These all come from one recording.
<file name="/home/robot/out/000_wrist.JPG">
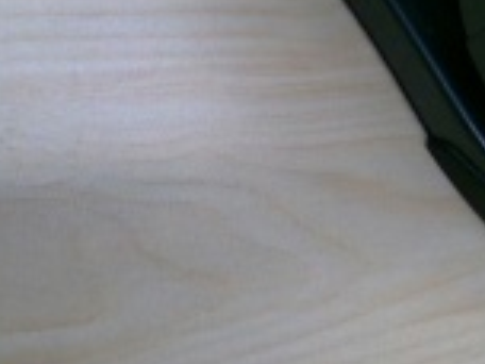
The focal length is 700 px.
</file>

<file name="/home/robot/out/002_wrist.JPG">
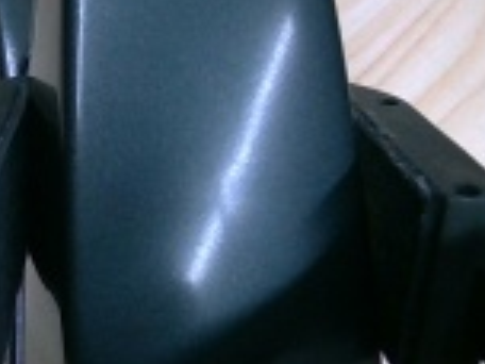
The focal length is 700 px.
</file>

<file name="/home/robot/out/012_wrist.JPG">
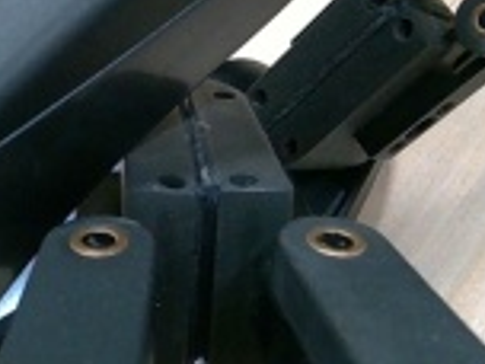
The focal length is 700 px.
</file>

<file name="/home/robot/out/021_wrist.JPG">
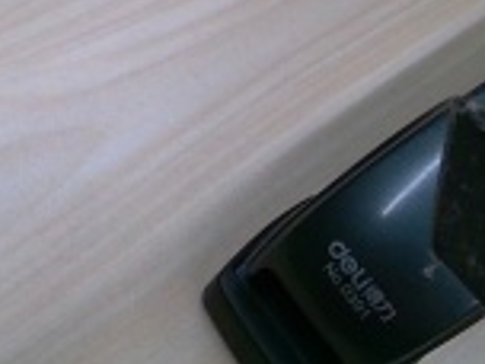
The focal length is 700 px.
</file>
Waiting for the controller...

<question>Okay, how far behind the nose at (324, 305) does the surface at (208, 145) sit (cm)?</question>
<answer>4.8</answer>
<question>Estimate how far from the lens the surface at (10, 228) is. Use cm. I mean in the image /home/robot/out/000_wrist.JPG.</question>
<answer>15.5</answer>
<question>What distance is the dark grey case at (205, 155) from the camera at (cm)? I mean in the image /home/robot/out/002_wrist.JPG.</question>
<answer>8.4</answer>
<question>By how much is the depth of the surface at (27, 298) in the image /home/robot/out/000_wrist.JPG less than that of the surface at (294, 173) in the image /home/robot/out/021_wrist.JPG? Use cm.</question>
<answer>7.7</answer>
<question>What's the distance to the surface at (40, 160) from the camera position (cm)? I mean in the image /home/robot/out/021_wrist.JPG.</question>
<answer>20.7</answer>
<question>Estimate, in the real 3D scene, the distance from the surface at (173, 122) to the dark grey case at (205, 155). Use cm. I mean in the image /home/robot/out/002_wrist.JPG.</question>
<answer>0.5</answer>
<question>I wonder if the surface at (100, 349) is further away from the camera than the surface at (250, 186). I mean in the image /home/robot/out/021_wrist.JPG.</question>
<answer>No.</answer>
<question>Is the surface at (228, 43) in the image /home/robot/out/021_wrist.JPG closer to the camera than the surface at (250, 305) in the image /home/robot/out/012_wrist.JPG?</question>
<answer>No.</answer>
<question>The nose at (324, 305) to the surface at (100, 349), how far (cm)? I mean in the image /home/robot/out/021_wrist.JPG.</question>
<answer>6.2</answer>
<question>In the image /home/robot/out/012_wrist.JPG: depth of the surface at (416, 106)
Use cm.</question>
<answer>11.7</answer>
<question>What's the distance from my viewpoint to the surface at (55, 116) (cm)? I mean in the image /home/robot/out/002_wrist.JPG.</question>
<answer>8.4</answer>
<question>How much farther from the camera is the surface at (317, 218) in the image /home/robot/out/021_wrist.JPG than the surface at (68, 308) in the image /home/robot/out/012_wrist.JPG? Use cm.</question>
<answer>11.6</answer>
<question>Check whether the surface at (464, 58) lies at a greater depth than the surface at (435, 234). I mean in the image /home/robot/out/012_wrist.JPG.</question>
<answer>No.</answer>
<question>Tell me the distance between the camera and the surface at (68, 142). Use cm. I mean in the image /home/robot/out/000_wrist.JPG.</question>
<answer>16.4</answer>
